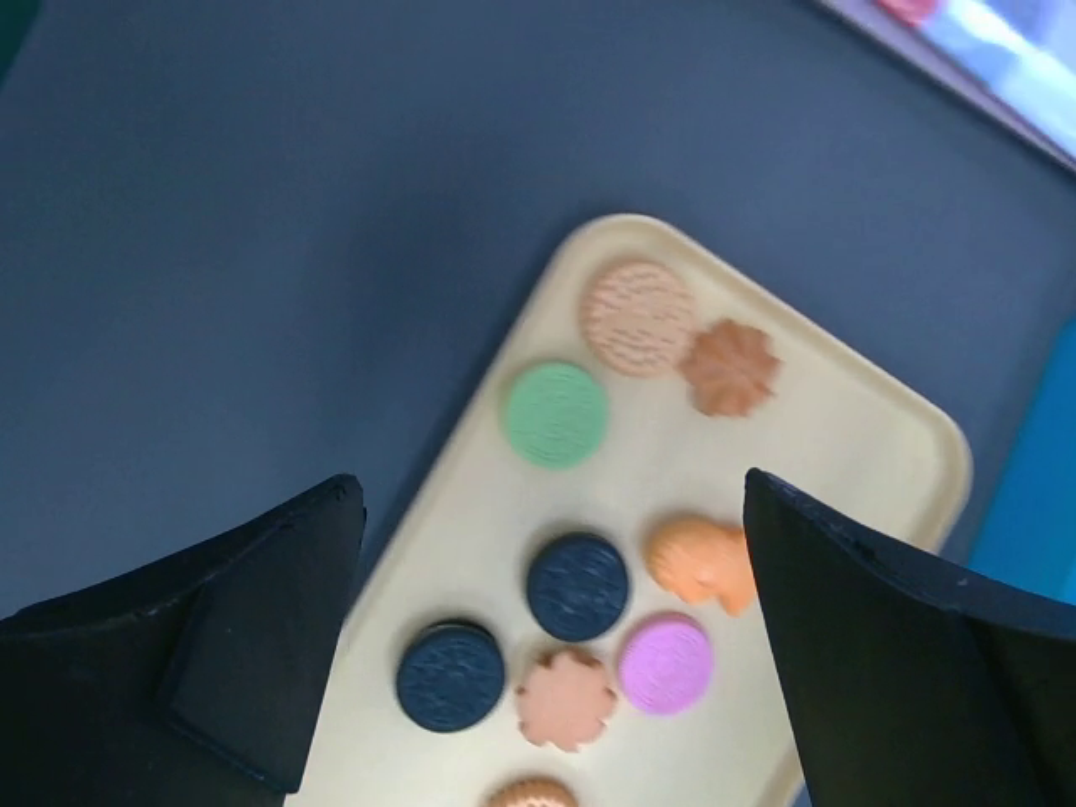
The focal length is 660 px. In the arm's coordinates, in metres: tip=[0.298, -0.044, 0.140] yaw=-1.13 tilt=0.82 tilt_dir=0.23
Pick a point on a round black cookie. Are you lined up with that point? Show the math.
Round black cookie: at (577, 579)
Where the gripper would land if it went straight down: (489, 430)
Gap right in the picture ≈ 0.034 m
Gap up in the picture ≈ -0.062 m
Picture right, in the arm's axes = (cos(yaw), sin(yaw)) = (cos(-1.13), sin(-1.13)) = (0.427, -0.904)
Picture up, in the arm's axes = (-sin(yaw), cos(yaw)) = (0.904, 0.427)
Move = gap right * picture right + gap up * picture up = 0.034 * (0.427, -0.904) + (-0.062) * (0.904, 0.427) = (-0.042, -0.057) m
Goal = tip + move = (0.298, -0.044) + (-0.042, -0.057) = (0.256, -0.101) m
Length of the move = sqrt((-0.042)^2 + (-0.057)^2) = 0.071 m
Lined up (within 0.02 m)? 0.071 >= 0.02, so no
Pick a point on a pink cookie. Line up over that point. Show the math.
Pink cookie: at (666, 659)
Where the gripper would land if it went straight down: (489, 430)
Gap right in the picture ≈ 0.076 m
Gap up in the picture ≈ -0.104 m
Picture right, in the arm's axes = (cos(yaw), sin(yaw)) = (cos(-1.13), sin(-1.13)) = (0.427, -0.904)
Picture up, in the arm's axes = (-sin(yaw), cos(yaw)) = (0.904, 0.427)
Move = gap right * picture right + gap up * picture up = 0.076 * (0.427, -0.904) + (-0.104) * (0.904, 0.427) = (-0.062, -0.113) m
Goal = tip + move = (0.298, -0.044) + (-0.062, -0.113) = (0.236, -0.157) m
Length of the move = sqrt((-0.062)^2 + (-0.113)^2) = 0.129 m
Lined up before the move (within 0.02 m)? 0.129 >= 0.02, so no
